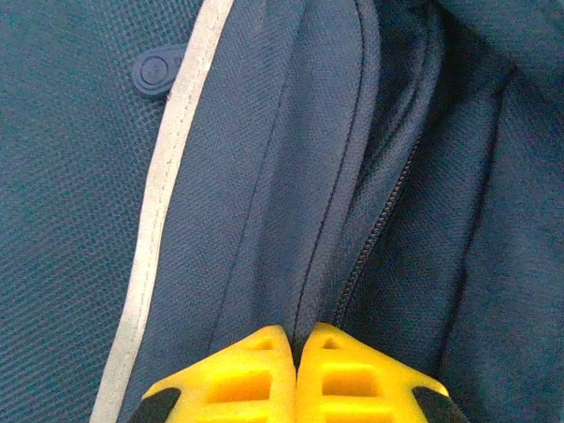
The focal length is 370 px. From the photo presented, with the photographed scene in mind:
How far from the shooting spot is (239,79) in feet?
0.343

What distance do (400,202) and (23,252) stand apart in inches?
4.38

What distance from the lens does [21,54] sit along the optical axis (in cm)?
11.8

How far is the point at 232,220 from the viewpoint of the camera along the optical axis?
0.104 m

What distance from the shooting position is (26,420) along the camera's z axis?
0.104m

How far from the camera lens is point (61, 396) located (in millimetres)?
105

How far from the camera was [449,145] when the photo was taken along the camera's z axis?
0.319 ft

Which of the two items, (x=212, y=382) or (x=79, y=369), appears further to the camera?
(x=79, y=369)

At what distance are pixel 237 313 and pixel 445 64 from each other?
8.9 cm

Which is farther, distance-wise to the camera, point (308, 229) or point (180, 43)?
point (180, 43)

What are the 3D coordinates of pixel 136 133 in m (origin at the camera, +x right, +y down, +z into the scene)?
(-0.045, -0.024, 0.112)

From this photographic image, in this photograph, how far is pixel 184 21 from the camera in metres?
0.112

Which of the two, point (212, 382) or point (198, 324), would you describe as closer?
point (212, 382)

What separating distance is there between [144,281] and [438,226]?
8.3cm

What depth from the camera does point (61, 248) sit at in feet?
0.363

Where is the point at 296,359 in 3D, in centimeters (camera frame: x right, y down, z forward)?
(0.3, 3.2, 7.9)

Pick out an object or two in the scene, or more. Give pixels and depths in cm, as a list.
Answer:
- zipper [379,220]: 9.4 cm

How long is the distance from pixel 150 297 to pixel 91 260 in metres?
0.022
